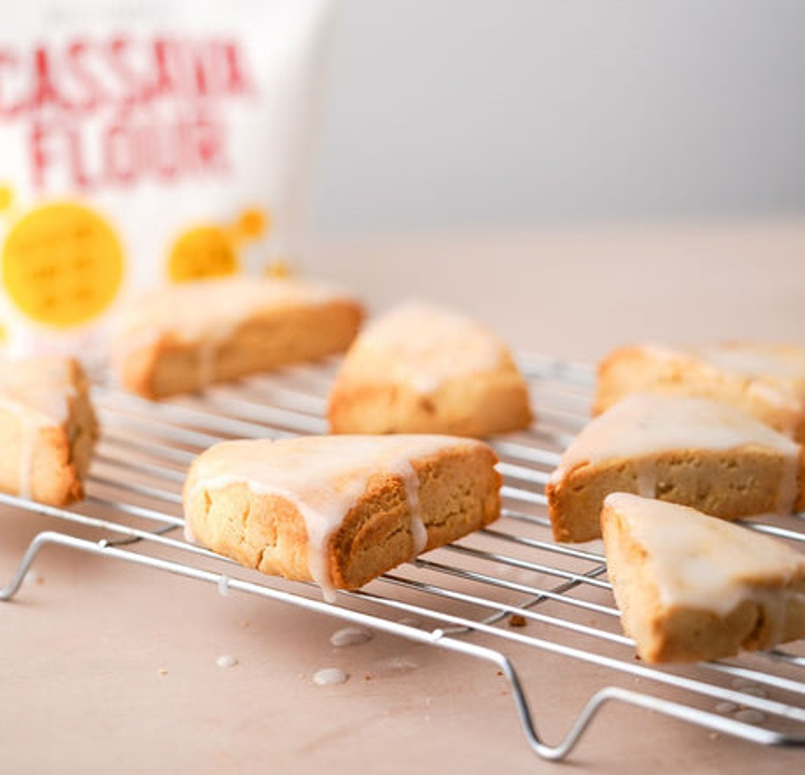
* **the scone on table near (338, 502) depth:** 608 mm
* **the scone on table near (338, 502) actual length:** 85 mm
